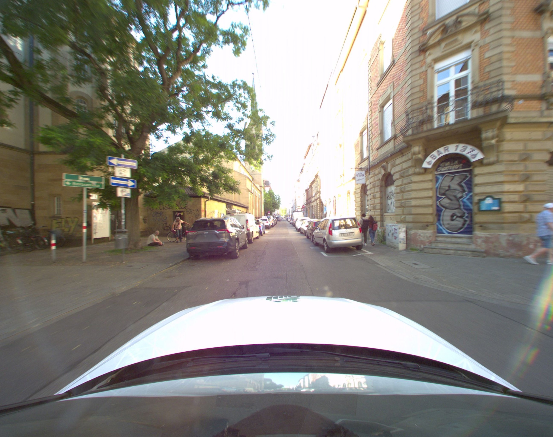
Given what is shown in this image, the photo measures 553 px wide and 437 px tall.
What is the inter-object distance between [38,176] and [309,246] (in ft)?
51.0

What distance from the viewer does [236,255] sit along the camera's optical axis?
813 centimetres

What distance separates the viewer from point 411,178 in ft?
29.4

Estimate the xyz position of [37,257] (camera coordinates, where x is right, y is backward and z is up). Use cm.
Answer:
(-959, -818, -158)

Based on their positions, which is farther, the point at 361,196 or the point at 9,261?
the point at 361,196

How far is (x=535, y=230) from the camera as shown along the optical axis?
20.2 ft

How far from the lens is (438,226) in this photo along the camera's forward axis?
857 centimetres

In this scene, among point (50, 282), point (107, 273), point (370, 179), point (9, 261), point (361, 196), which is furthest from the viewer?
point (361, 196)

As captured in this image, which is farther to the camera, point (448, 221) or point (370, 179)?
point (370, 179)

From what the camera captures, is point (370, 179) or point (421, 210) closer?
point (421, 210)

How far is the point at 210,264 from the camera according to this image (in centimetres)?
728

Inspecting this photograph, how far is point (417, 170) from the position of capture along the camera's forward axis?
8.63 meters

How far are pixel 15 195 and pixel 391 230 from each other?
747 inches

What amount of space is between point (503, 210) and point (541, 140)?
8.78 ft

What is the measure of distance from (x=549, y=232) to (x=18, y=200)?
2190 cm

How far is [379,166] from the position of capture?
11977mm

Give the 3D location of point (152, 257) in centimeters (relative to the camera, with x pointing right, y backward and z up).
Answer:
(-506, -817, -155)

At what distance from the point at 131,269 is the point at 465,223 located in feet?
39.1

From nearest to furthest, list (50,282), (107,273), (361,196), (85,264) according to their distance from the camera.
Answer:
(50,282) → (107,273) → (85,264) → (361,196)

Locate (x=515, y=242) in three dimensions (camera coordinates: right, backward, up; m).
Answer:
(7.89, -6.93, -0.83)

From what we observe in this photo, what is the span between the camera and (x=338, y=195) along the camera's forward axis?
70.2 ft

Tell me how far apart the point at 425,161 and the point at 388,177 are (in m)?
3.09

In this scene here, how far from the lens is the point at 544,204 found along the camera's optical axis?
6.08 meters
